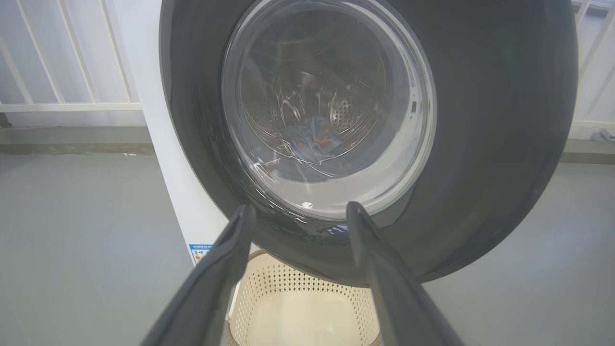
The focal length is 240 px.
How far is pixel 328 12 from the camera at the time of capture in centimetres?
34.5

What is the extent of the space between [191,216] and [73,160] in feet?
3.114

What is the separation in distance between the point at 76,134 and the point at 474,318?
166.5 cm

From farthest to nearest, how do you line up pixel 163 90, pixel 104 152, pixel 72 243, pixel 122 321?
1. pixel 104 152
2. pixel 72 243
3. pixel 122 321
4. pixel 163 90

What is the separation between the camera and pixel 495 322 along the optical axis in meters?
0.519

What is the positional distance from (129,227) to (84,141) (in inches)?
24.19

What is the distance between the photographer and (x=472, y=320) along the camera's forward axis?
20.66 inches

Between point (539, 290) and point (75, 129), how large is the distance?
191.1 centimetres

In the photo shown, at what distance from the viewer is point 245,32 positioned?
33.8cm

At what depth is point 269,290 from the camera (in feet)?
1.829

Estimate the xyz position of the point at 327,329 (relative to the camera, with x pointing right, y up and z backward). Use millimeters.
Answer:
(44, -362, -509)

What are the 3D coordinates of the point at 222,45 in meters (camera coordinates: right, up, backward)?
(-0.124, 0.174, -0.332)

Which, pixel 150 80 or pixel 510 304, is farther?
pixel 510 304

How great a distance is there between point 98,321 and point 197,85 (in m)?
0.576

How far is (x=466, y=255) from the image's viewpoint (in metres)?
0.256

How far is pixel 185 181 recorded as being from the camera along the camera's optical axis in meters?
0.449

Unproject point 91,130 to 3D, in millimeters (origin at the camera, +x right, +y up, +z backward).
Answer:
(-1052, 173, -1084)

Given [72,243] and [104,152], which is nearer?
[72,243]

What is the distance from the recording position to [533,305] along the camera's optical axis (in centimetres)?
55.2

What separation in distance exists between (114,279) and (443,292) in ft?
2.788

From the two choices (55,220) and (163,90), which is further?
(55,220)

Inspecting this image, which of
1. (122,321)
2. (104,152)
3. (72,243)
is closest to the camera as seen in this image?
(122,321)

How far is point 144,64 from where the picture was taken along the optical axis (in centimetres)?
34.3
